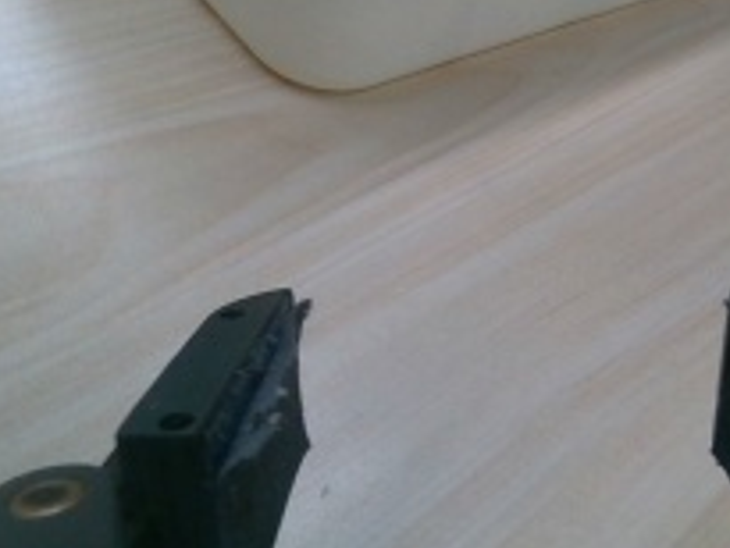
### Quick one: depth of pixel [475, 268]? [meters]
0.199

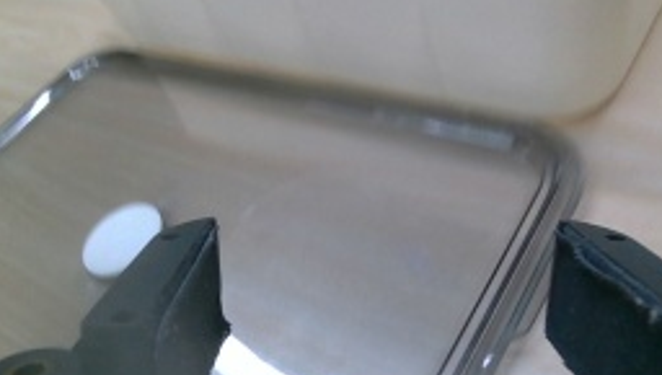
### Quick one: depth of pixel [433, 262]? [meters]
0.178

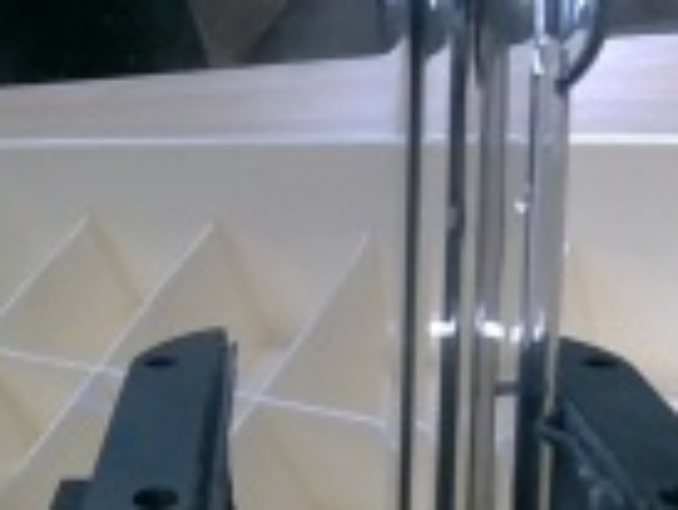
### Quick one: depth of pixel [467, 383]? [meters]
0.083

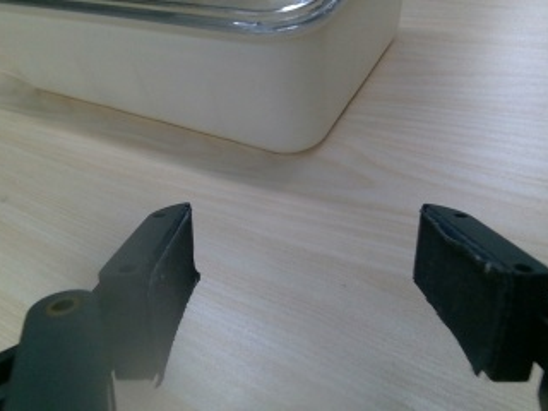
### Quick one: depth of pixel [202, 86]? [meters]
0.207

